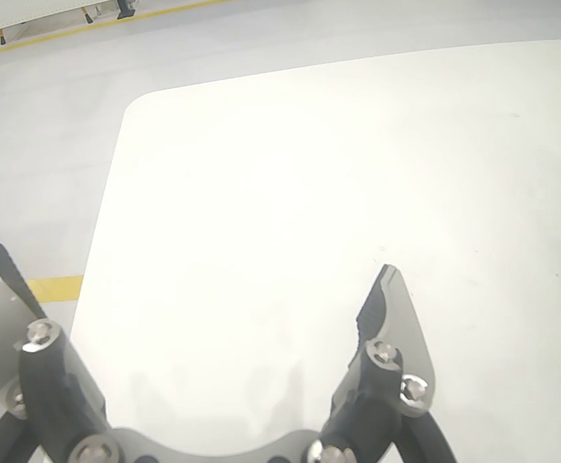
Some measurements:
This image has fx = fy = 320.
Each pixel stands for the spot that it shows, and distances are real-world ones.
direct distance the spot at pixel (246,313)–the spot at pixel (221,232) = 9.6 centimeters
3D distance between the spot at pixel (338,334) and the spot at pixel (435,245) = 13.2 centimeters
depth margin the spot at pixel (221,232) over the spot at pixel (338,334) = 6.5 centimeters
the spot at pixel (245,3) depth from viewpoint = 252.6 centimeters
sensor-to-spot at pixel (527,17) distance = 218.1 centimeters
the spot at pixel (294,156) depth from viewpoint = 40.6 centimeters
